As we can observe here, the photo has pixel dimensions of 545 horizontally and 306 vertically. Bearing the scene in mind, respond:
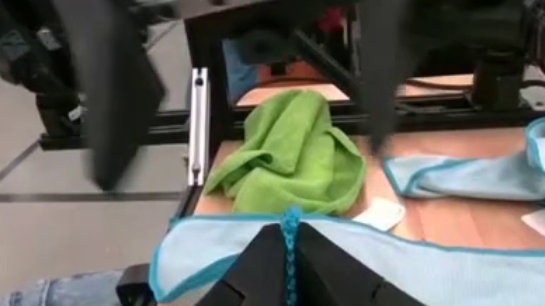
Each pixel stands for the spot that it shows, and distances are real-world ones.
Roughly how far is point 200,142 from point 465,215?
0.302 meters

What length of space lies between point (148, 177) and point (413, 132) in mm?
1769

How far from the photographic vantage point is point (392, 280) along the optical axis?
1.189ft

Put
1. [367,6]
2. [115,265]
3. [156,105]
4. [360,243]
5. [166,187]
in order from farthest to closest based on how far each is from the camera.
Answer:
1. [166,187]
2. [115,265]
3. [360,243]
4. [156,105]
5. [367,6]

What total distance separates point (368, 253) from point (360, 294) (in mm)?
323

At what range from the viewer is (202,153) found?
0.549 metres

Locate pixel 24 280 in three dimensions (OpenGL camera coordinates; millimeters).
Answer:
(-918, -470, -1598)

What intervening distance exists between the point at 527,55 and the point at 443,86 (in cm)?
12.6

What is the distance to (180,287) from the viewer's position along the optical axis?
1.230ft

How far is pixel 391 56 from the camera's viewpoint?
0.131m

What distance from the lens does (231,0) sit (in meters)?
0.168

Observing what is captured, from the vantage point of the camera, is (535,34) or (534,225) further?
(535,34)

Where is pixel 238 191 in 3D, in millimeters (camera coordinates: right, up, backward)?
(-37, -41, -473)

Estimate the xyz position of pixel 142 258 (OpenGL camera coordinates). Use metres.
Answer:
(-0.480, -0.391, -1.632)

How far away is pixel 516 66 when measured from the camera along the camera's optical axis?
1.831ft

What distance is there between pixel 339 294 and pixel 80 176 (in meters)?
2.379

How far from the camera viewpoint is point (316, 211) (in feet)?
1.402

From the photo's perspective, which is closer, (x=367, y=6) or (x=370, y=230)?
(x=367, y=6)

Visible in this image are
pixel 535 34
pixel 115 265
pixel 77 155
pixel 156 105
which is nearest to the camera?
pixel 156 105

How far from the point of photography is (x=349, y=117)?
0.611 meters

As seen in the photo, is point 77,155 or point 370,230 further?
point 77,155

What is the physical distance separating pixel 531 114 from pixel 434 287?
322 mm

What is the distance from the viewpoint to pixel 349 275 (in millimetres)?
77
